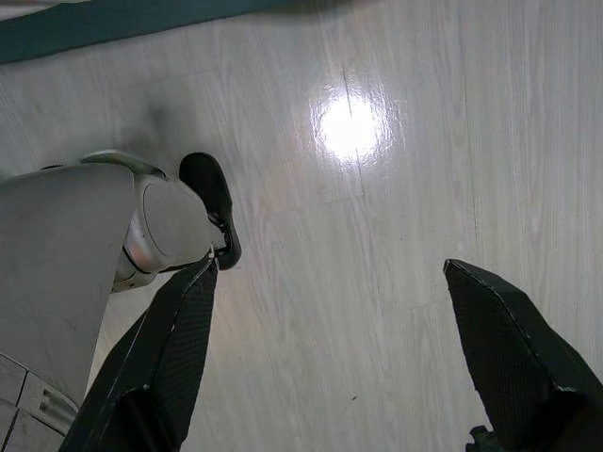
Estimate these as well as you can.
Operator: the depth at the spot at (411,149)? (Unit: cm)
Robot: 62.7 centimeters.
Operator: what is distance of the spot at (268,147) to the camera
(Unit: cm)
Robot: 59.8 centimeters.
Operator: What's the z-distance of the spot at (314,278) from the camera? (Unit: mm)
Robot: 662 millimeters.
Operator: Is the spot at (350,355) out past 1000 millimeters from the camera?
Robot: No.
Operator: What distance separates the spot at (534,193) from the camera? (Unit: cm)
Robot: 67.1 centimeters.
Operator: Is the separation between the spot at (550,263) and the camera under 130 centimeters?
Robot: Yes.
